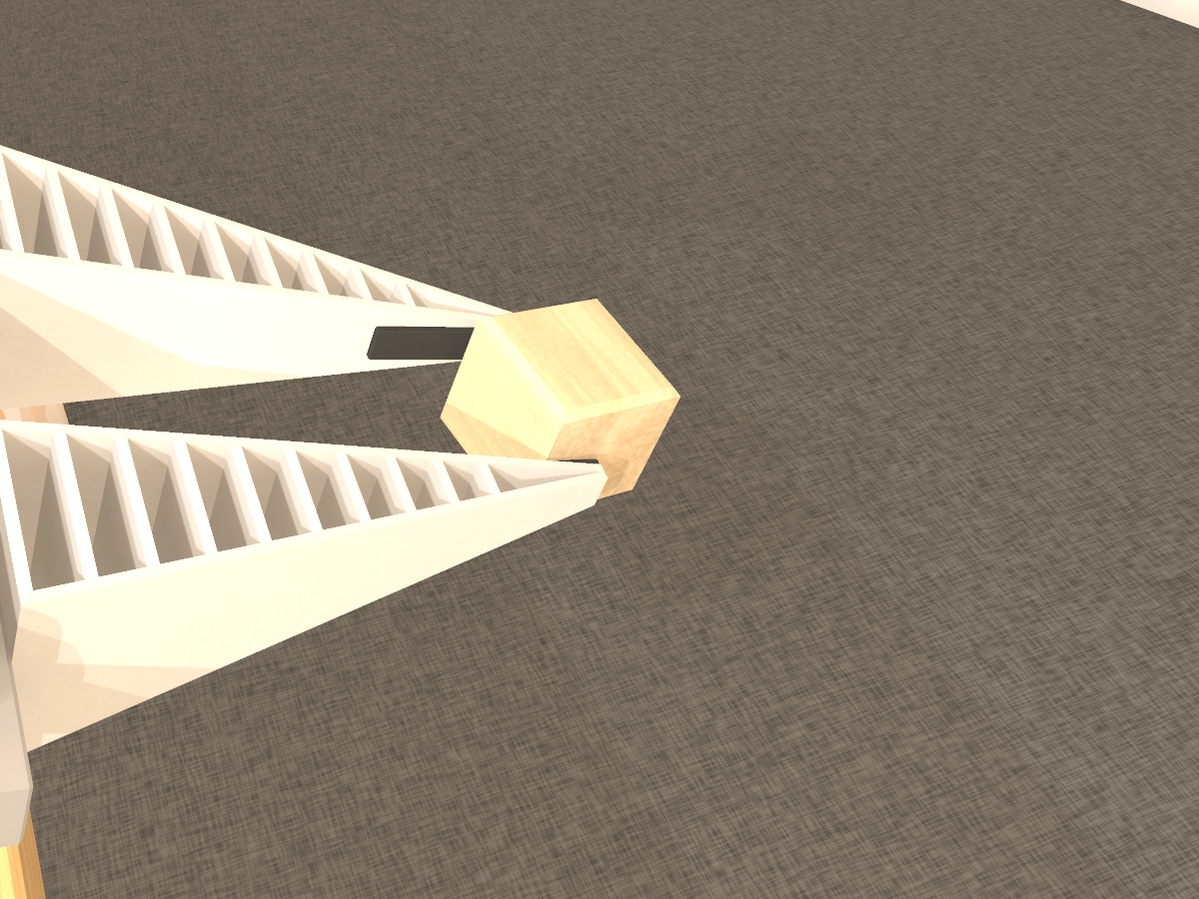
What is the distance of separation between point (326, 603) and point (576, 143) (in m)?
1.615

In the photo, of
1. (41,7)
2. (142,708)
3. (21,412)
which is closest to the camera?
(142,708)

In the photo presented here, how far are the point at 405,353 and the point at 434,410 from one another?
3.829 feet

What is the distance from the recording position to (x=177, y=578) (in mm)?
180

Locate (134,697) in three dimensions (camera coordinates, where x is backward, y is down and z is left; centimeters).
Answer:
(-19.3, 3.1, 5.9)

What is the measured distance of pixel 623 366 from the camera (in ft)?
0.787

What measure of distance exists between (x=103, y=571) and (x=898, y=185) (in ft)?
5.180

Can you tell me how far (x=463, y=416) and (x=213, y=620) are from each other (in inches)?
2.60

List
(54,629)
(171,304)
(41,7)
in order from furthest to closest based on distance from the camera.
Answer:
(41,7) → (171,304) → (54,629)

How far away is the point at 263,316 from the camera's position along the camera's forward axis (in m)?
0.230

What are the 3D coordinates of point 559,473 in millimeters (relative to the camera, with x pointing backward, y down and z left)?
(-230, 4, 6)

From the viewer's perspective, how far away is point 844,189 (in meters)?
1.689

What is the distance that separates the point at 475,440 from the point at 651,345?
123.8 centimetres

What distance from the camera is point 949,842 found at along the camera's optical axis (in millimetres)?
1041

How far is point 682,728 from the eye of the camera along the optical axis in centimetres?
111.9

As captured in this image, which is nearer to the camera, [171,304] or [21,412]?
[171,304]

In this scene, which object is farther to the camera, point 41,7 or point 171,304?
point 41,7

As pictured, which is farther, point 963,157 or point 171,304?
point 963,157

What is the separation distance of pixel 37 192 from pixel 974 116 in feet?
5.603

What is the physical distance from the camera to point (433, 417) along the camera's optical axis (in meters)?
1.398

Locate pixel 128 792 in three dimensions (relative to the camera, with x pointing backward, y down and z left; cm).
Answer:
(-108.3, 24.4, 33.5)

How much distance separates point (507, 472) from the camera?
225 mm

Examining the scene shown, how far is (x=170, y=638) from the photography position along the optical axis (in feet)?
0.618
